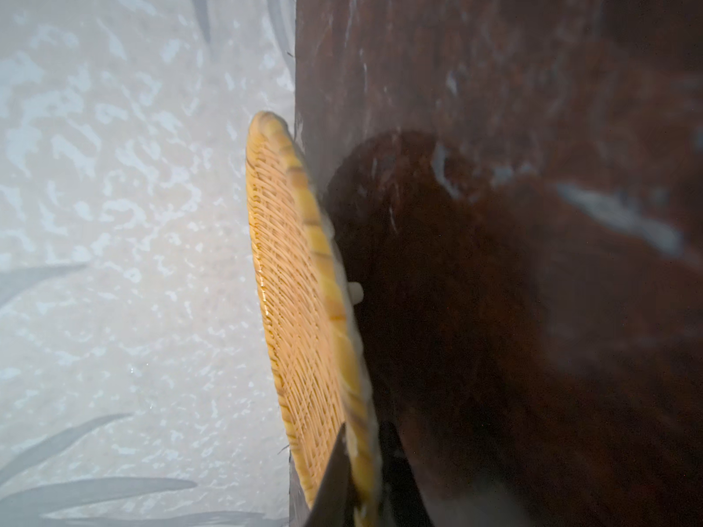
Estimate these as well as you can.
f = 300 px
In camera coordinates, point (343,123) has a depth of 129 millimeters.
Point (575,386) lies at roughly 56 millimeters from the camera.
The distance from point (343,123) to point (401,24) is 45 millimeters.
